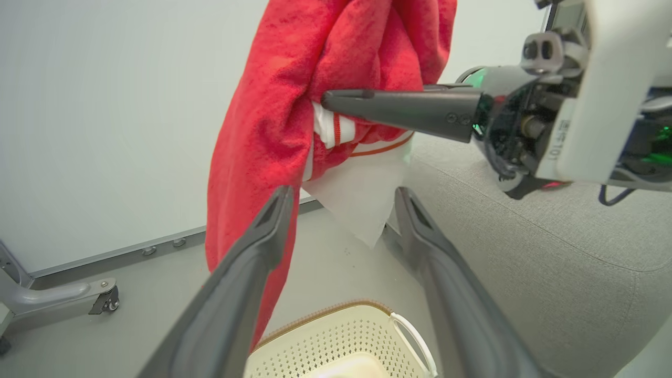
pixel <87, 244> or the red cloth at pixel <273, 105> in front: red cloth at pixel <273, 105>
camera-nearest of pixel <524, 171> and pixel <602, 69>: pixel <602, 69>
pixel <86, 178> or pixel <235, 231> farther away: pixel <86, 178>
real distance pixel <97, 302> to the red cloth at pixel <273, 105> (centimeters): 79.7
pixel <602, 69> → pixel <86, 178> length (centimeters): 87.9
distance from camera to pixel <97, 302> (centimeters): 59.5
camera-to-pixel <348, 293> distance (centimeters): 67.7
